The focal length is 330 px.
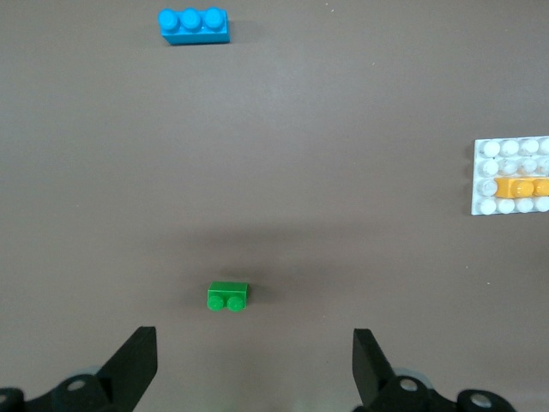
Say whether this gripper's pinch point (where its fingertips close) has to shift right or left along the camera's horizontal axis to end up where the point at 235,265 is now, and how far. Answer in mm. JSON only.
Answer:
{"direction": "left", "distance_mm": 61}

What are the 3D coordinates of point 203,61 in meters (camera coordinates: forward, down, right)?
(0.514, -0.231, -0.114)

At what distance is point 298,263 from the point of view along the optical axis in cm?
57.5

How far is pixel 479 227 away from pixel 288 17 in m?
0.471

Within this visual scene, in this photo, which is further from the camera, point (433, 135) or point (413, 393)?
point (433, 135)

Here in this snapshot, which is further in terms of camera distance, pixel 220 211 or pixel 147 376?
pixel 220 211

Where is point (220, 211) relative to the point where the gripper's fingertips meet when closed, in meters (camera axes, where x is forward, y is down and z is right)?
(0.391, -0.059, -0.083)

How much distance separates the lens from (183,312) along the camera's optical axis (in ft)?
1.916

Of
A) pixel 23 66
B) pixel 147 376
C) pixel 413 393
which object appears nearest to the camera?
pixel 413 393

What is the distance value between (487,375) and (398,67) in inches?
22.98

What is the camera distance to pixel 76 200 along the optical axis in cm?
54.5

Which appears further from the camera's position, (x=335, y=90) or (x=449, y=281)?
(x=449, y=281)

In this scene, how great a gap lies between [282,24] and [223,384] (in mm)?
625

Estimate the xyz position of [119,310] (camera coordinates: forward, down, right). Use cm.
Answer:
(58.0, 17.6, -27.7)

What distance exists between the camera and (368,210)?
1.843 ft

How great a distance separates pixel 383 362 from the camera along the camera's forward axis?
0.121 m

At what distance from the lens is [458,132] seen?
0.545 metres

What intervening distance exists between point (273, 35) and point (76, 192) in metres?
0.404

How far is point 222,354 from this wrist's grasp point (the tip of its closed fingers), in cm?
48.7

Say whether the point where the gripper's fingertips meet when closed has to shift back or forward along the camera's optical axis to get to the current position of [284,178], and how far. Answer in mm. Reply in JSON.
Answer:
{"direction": "forward", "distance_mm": 385}

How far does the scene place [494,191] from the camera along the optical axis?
549mm

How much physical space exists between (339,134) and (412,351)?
0.417m

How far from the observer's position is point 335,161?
21.51 inches

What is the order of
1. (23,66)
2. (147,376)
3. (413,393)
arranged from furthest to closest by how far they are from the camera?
(23,66), (147,376), (413,393)

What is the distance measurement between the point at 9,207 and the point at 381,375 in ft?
2.108

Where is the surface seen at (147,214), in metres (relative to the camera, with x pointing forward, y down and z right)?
(0.552, 0.007, -0.215)

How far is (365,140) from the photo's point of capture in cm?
54.2
